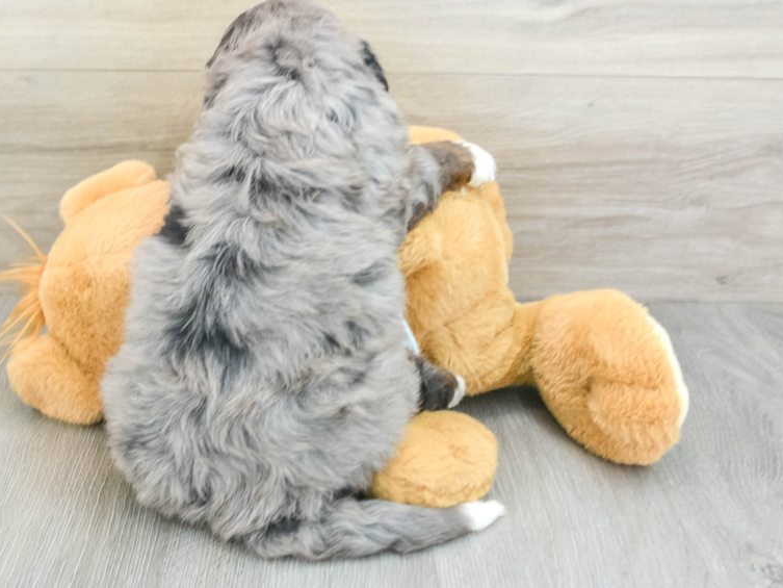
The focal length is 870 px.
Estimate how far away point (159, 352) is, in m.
0.423
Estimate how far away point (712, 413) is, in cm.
53.1
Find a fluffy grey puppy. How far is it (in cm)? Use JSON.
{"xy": [285, 303], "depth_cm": 40.8}
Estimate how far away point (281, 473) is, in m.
0.415
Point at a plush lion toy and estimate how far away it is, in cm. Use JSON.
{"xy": [442, 314], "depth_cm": 49.3}
